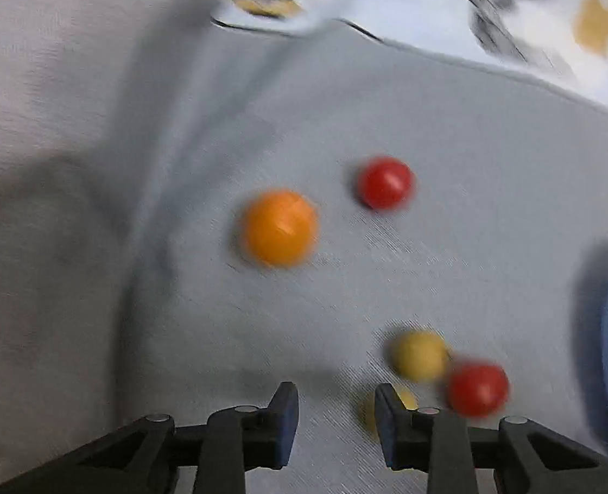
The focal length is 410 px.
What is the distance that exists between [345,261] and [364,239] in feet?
0.060

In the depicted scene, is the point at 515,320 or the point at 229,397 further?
the point at 515,320

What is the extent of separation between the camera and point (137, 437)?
0.270ft

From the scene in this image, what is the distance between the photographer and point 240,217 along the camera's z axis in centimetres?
22.5

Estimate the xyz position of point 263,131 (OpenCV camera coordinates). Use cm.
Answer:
(-2.6, -7.3, 24.8)

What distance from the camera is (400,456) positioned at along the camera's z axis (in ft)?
0.303

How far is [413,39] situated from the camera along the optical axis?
1.038 feet

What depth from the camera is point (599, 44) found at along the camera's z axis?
365 millimetres

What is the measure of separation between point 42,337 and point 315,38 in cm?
28.0

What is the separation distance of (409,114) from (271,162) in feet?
0.361

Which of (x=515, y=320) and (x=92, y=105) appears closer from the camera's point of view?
(x=92, y=105)

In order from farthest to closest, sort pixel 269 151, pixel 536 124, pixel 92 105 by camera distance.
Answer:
pixel 536 124 → pixel 269 151 → pixel 92 105

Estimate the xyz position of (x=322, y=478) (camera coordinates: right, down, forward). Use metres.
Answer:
(0.007, 0.110, 0.171)

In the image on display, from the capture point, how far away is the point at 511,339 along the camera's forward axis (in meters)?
0.213

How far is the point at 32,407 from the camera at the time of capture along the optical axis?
9.9 centimetres

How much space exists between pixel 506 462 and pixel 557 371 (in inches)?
6.90

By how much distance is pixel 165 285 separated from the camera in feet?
0.673
